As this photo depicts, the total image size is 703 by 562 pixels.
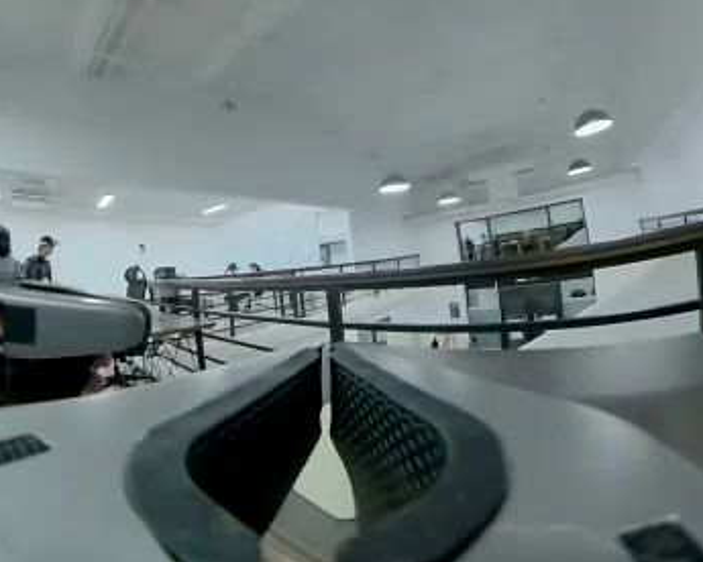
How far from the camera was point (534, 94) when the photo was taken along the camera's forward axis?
4.290 m

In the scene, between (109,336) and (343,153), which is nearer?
(109,336)

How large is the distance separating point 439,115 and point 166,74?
4.516 meters

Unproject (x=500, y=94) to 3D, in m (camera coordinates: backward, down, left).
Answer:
(-4.318, -2.981, -2.600)

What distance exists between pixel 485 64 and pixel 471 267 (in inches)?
162.63

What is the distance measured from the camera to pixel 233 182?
13.120 ft

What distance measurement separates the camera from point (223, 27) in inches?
93.22

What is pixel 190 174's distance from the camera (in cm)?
354.6

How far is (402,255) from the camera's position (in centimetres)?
662.1

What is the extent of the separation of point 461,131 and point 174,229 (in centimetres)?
604.7

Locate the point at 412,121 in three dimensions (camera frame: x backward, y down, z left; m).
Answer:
(-5.047, -2.845, -1.169)

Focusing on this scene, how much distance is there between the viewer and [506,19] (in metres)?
2.623

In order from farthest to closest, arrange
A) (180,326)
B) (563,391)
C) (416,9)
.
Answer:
(416,9) → (180,326) → (563,391)

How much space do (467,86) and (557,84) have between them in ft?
5.405

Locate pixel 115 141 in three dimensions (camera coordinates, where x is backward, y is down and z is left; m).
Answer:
(-2.779, -1.518, 2.817)

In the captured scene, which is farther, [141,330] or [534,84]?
[534,84]

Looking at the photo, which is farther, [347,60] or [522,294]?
[522,294]

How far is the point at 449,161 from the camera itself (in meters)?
5.798

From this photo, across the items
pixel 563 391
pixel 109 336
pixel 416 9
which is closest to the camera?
pixel 109 336

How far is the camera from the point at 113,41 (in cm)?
189.6

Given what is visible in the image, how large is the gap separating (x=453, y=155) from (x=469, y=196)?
0.893m

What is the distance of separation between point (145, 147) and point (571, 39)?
19.267 feet

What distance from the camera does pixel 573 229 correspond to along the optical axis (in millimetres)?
5852
